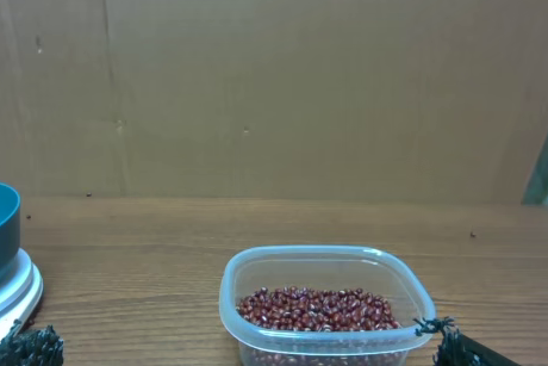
Question: Is it more than 40 centimetres in a straight line from the gripper's fingertips to the tub at [266, 277]?
A: No B: Yes
Answer: A

Question: From the gripper's fingertips, is the beans at [316, 309] farther than 10 centimetres away in a straight line?
A: No B: Yes
Answer: B

